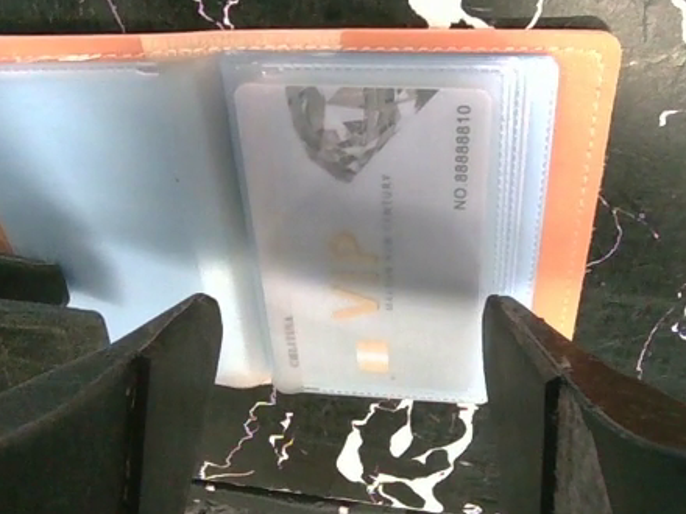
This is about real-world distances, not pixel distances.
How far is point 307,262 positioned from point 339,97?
43 mm

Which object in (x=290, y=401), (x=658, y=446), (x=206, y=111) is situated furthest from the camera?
(x=290, y=401)

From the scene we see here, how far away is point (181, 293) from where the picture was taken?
0.18m

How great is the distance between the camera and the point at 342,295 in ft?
0.55

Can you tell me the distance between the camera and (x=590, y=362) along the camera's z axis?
10.1cm

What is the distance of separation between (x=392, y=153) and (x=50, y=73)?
0.251 ft

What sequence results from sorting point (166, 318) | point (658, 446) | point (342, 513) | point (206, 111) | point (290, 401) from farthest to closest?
1. point (342, 513)
2. point (290, 401)
3. point (206, 111)
4. point (166, 318)
5. point (658, 446)

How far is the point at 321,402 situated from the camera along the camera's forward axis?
8.33 inches

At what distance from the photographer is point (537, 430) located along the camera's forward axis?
99 mm

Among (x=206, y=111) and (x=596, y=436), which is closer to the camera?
(x=596, y=436)

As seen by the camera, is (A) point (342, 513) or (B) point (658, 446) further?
(A) point (342, 513)

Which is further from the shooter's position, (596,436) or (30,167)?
(30,167)

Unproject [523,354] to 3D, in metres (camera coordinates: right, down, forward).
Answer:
(0.029, 0.016, 0.107)

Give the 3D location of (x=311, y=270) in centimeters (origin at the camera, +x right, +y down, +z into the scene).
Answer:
(-0.7, 0.3, 16.6)

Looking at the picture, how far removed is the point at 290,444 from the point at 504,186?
0.398 ft

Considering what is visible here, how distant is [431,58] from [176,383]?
0.08 metres

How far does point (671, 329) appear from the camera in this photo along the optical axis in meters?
0.18

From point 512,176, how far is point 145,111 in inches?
3.24

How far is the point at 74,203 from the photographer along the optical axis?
16.9 cm

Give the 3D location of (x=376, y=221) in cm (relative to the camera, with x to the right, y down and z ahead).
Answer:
(0.8, -0.8, 15.4)

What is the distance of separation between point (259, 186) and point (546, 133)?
0.07 m

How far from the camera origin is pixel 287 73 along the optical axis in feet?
0.46

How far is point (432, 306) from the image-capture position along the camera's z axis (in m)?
0.17
